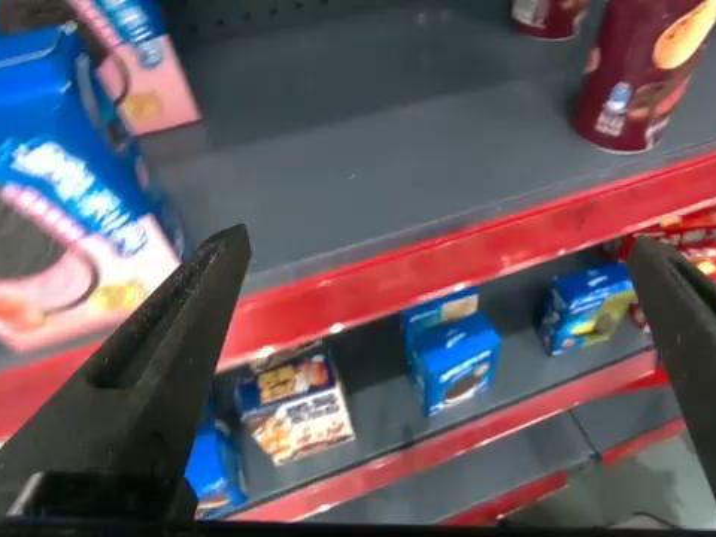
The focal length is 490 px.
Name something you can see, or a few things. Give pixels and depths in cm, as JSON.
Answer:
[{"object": "blue cookie box", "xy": [26, 224], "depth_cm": 20.6}, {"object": "shelf", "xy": [415, 149], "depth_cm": 34.4}]

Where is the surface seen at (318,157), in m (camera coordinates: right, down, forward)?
(-0.027, -0.078, 0.347)

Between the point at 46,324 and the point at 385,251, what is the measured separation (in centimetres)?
17.9

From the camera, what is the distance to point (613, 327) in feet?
2.167

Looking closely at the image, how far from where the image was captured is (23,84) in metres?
0.174

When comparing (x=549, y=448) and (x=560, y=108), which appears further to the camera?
(x=549, y=448)

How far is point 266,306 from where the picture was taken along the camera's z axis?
0.933 feet

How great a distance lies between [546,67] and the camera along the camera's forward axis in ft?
1.297

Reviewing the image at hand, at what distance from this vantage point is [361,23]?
1.490ft

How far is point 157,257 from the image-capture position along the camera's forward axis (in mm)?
242

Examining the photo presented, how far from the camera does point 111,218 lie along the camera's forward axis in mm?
217

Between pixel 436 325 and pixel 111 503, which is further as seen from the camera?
pixel 436 325

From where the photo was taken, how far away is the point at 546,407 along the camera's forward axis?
656 mm

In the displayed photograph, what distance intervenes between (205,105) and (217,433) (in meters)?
0.357

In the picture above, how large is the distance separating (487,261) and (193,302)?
0.802ft

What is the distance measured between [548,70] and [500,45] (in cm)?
5.3

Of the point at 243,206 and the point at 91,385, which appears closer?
the point at 91,385

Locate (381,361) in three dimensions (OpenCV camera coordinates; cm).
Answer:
(3.5, 13.2, 68.2)
